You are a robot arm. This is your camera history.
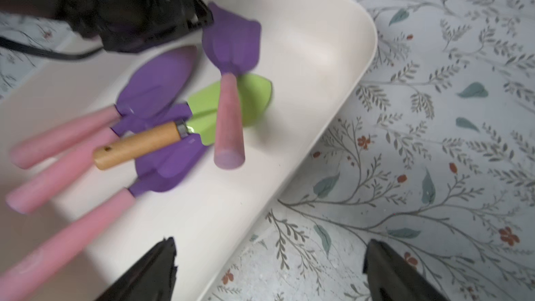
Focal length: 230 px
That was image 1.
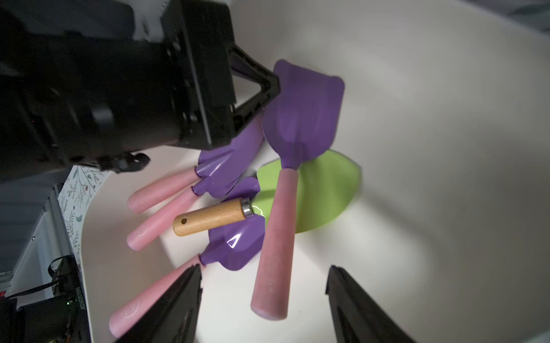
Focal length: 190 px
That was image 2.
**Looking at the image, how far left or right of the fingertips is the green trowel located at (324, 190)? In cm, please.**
5.0 cm right

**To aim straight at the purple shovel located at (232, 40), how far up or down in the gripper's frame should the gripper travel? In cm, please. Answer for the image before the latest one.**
4.9 cm up

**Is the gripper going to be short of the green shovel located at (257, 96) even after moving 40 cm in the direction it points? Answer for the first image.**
No

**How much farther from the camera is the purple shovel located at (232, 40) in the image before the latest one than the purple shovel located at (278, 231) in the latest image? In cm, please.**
13.3 cm

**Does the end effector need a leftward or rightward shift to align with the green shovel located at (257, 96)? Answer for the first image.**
Left

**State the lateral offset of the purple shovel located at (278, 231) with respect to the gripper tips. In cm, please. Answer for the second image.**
0.8 cm right

